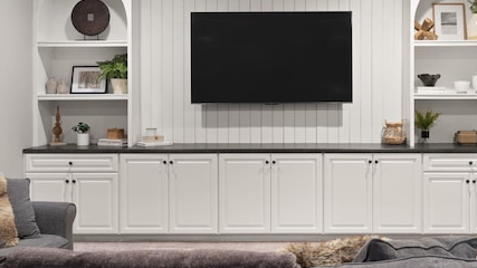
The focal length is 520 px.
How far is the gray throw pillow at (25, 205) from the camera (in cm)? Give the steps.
Opposite edges: (16, 178), (29, 237)
True span ≈ 37.1 cm
Span in pixels = sqrt((29 - 16)^2 + (237 - 178)^2) = 60 px
Distance = focal length * true span / span in pixels = 520 * 37.1 / 60 = 321.5 cm
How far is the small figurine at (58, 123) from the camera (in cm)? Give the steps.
Opposite edges: (56, 106), (58, 144)
True span ≈ 37.2 cm
Span in pixels = sqrt((58 - 56)^2 + (144 - 106)^2) = 38 px
Distance = focal length * true span / span in pixels = 520 * 37.2 / 38 = 509.1 cm
